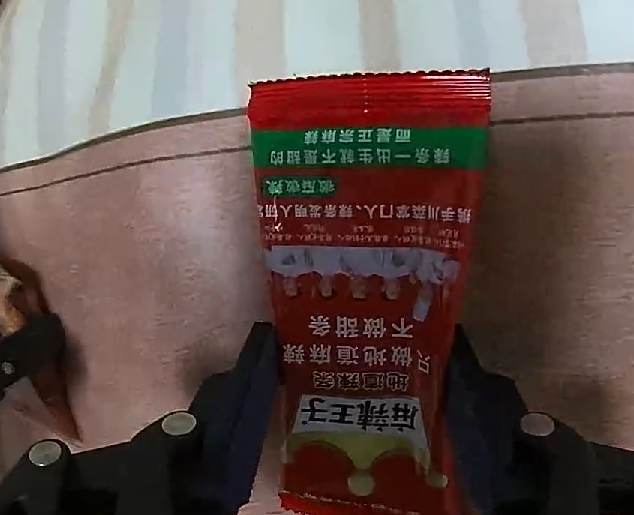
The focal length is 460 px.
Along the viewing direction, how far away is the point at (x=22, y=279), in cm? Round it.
20cm
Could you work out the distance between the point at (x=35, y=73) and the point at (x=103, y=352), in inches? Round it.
5in
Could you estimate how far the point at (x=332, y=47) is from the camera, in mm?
117mm
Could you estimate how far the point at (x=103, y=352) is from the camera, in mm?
177mm
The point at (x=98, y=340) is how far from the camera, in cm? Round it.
18cm
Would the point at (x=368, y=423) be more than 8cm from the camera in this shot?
Yes
